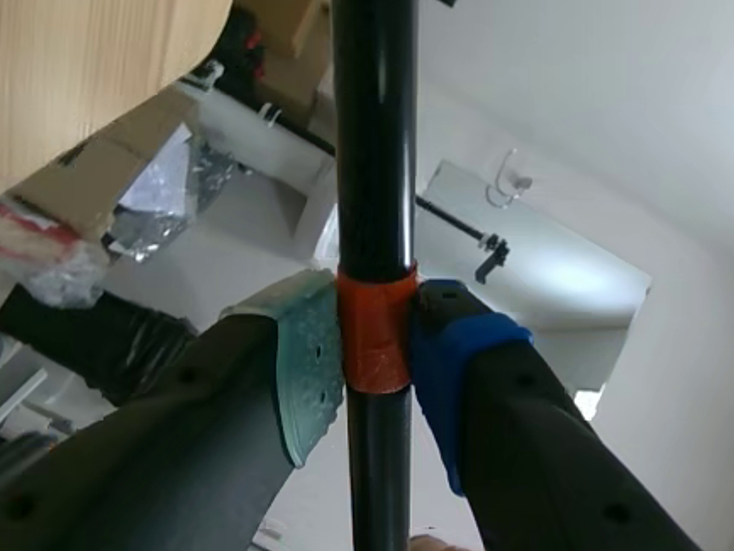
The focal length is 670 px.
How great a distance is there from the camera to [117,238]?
193.5 centimetres

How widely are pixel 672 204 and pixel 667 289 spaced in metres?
0.342

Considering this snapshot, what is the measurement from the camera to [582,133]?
2.142 metres

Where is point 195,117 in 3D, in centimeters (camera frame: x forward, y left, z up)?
(194.1, 48.0, 44.7)

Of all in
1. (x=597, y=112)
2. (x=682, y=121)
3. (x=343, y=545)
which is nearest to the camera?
(x=682, y=121)

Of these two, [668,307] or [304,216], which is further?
[668,307]

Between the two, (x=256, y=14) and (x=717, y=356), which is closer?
(x=256, y=14)

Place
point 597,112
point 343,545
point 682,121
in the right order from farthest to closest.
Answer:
point 343,545 → point 597,112 → point 682,121

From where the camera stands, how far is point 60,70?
314 millimetres

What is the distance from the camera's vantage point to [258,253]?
231.3cm

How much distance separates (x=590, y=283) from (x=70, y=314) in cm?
172.8

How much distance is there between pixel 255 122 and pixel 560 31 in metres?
0.888

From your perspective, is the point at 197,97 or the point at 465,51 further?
the point at 465,51

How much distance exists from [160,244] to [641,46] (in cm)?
143.0

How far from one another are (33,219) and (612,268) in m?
1.871

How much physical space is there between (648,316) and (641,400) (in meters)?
0.316

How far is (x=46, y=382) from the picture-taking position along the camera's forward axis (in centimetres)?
215.3

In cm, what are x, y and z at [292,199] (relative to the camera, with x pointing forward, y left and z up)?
(234.9, 25.3, 26.5)

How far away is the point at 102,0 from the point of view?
0.315 m

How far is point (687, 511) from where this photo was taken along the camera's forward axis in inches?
91.21

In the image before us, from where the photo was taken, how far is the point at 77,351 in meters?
1.998

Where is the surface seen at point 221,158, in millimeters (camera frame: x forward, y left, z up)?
(2140, 451, 367)

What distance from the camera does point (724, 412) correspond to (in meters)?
2.359
